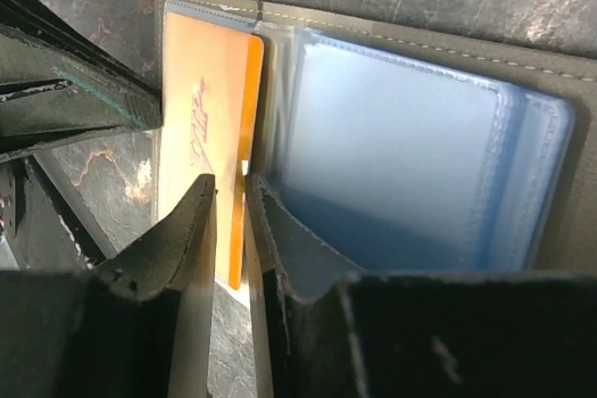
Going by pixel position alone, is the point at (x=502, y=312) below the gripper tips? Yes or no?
Yes
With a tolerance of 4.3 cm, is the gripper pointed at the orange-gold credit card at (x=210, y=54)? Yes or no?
Yes
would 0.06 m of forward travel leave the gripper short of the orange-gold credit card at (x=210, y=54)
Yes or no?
No
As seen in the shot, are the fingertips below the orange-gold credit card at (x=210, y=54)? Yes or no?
Yes
